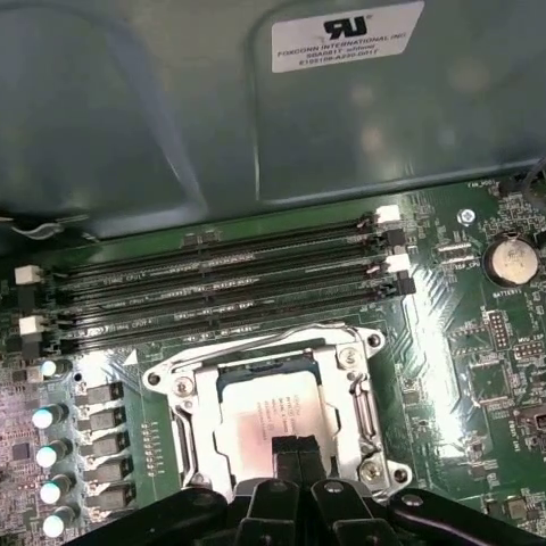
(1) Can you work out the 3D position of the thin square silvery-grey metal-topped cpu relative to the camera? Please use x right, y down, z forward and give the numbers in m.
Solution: (0.002, 0.049, 0.181)
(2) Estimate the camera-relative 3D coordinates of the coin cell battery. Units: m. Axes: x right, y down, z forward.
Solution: (0.104, -0.008, 0.193)
